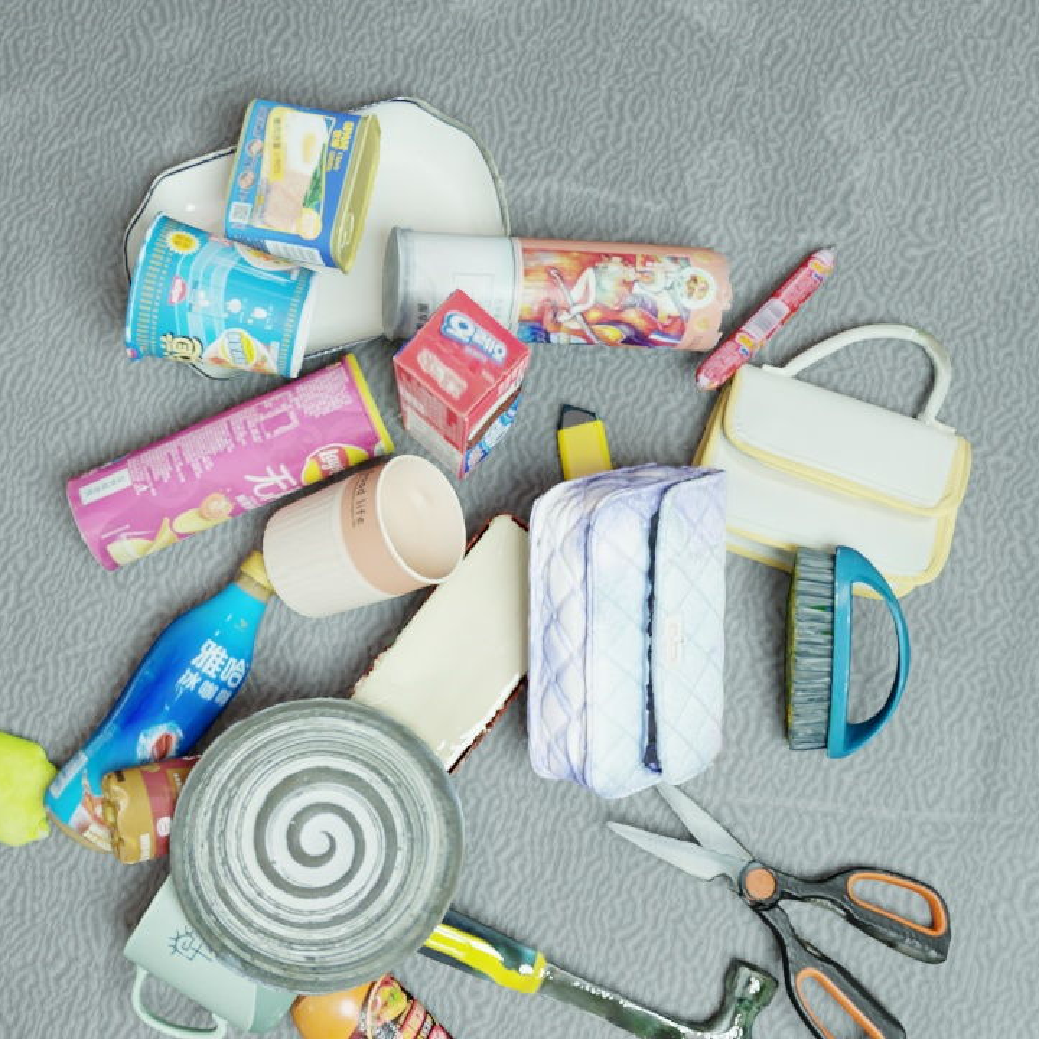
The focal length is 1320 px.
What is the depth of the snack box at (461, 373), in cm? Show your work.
Opposite edges: (508, 330), (411, 436)
True size across the view ≈ 8.8 cm
Size in the image = √((508 − 411)² + (436 − 330)²) = 144 px
Depth = focal length × true size ÷ size in the image = 1320 × 8.8 ÷ 144 = 80.7 cm
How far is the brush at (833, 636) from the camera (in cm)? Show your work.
Opposite edges: (844, 546), (844, 757)
True size across the view ≈ 13.0 cm
Size in the image = 757 − 546 = 211 px
Depth = focal length × true size ÷ size in the image = 1320 × 13.0 ÷ 211 = 81.3 cm
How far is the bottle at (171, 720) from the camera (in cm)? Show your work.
Opposite edges: (265, 571), (66, 835)
True size across the view ≈ 21.9 cm
Size in the image = √((265 − 66)² + (835 − 571)²) = 331 px
Depth = focal length × true size ÷ size in the image = 1320 × 21.9 ÷ 331 = 87.3 cm
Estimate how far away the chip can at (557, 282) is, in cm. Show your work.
Opposite edges: (384, 282), (732, 298)
True size across the view ≈ 22.5 cm
Size in the image = √((732 − 384)² + (298 − 282)²) = 348 px
Depth = focal length × true size ÷ size in the image = 1320 × 22.5 ÷ 348 = 85.3 cm
